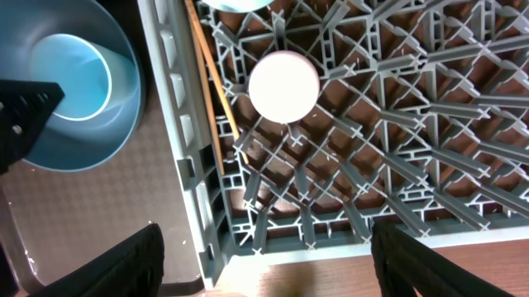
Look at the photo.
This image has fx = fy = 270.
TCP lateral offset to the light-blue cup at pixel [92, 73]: left 206 millimeters
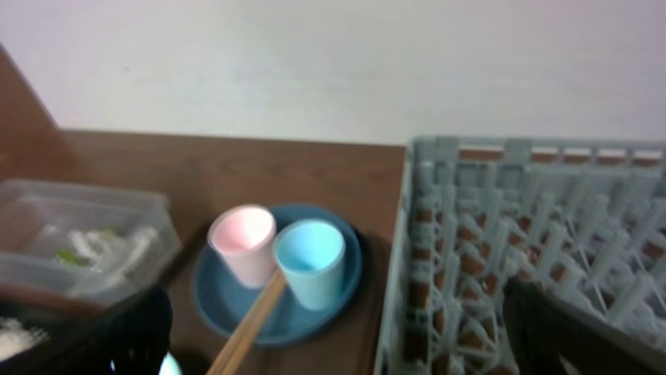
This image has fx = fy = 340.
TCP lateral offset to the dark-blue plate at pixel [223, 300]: left 134 millimeters
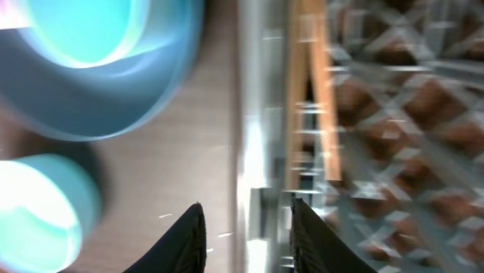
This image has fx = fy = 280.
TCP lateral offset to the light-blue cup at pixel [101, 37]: left 80 millimeters
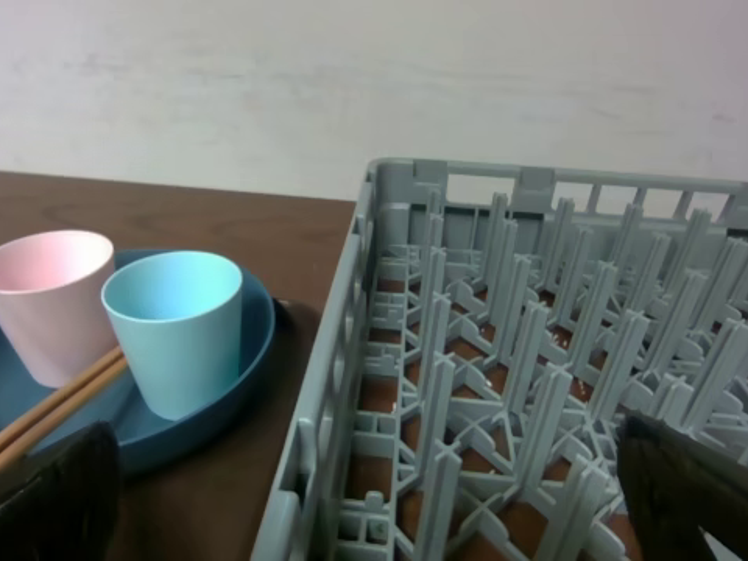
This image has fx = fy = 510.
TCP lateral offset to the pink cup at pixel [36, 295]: left 178 millimeters
